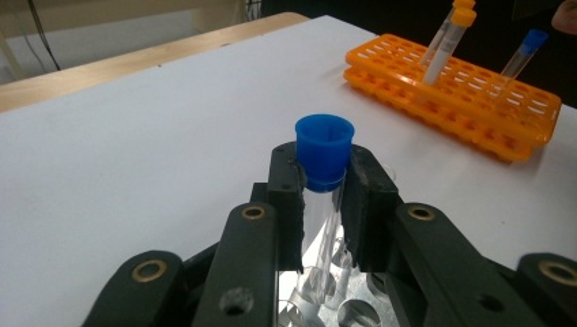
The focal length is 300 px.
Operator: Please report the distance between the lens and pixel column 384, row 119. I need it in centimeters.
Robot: Roughly 37 cm.
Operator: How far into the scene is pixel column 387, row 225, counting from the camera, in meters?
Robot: Maybe 0.08 m.
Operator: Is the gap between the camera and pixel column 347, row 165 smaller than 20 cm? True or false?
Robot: True.
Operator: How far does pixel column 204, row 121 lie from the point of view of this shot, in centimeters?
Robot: 33 cm or so.
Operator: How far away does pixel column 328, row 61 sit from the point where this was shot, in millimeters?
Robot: The camera is 475 mm from pixel column 328, row 61.
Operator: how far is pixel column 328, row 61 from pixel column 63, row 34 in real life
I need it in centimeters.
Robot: ~165 cm
